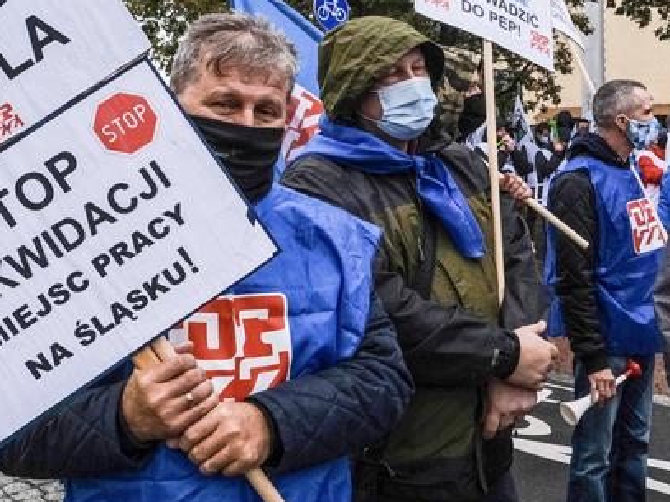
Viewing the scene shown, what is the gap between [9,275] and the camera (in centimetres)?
157

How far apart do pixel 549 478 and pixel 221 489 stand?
144 inches

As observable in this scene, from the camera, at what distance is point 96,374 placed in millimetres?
1588

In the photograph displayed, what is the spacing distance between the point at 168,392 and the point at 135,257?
0.24m

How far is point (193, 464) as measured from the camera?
1.73 metres

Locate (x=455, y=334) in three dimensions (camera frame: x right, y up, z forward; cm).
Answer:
(31, -21, 234)

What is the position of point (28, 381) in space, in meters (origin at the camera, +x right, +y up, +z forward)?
(-0.50, -0.21, 1.58)

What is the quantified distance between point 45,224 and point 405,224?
3.56 ft

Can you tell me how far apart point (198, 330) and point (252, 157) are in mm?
376

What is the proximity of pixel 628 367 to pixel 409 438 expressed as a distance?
184 centimetres

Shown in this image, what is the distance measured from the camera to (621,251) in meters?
3.84

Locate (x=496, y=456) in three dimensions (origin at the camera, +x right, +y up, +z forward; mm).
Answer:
(462, -585, 2610)

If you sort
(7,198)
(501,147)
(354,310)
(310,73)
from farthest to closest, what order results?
1. (501,147)
2. (310,73)
3. (354,310)
4. (7,198)

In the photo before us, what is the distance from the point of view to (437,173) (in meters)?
2.65

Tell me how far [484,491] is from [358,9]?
41.8 ft

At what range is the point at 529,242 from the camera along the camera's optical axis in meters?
3.11

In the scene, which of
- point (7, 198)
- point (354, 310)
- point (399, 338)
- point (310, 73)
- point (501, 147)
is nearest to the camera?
point (7, 198)

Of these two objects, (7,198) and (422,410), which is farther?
(422,410)

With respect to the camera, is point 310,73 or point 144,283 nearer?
point 144,283

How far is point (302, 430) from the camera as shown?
5.73 ft

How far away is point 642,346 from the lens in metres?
3.92

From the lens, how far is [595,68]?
1861cm

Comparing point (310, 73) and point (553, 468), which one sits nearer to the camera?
point (310, 73)
